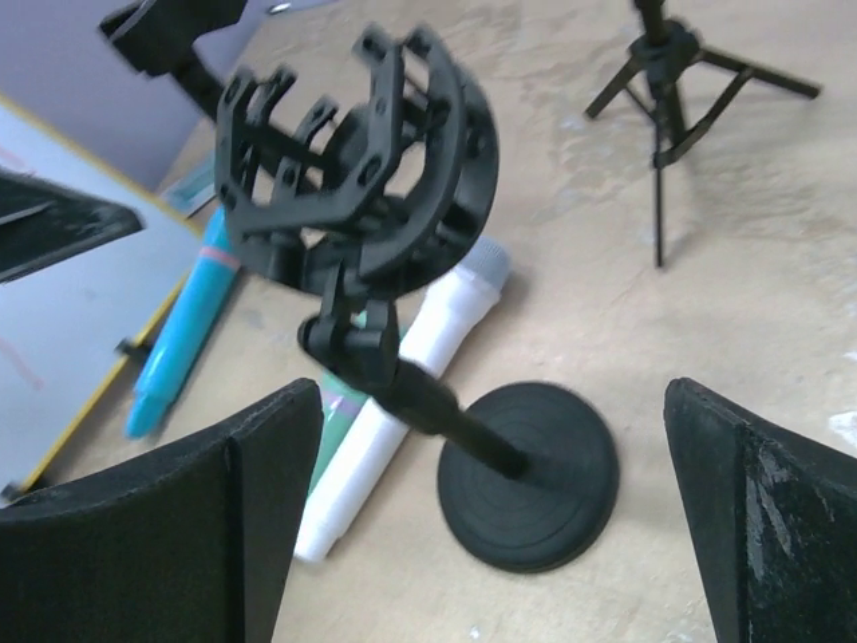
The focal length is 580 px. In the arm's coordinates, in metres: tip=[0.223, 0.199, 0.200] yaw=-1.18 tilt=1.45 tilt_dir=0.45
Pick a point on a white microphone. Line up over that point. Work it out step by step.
White microphone: pixel (462, 294)
Going straight down, the gripper lands at: (647, 535)
Offset right in the picture ≈ -0.090 m
Offset up in the picture ≈ 0.149 m
Picture right, in the arm's axes = (cos(yaw), sin(yaw)) = (cos(-1.18), sin(-1.18)) = (0.381, -0.925)
Picture up, in the arm's axes = (-sin(yaw), cos(yaw)) = (0.925, 0.381)
Move = offset right × picture right + offset up × picture up = -0.090 × (0.381, -0.925) + 0.149 × (0.925, 0.381) = (0.104, 0.140) m
New position = tip + move = (0.223, 0.199) + (0.104, 0.140) = (0.327, 0.339) m
Distance to move = √(0.104² + 0.140²) = 0.174 m
Lined up before moving (within 0.02 m)? 0.174 ≥ 0.02, so no
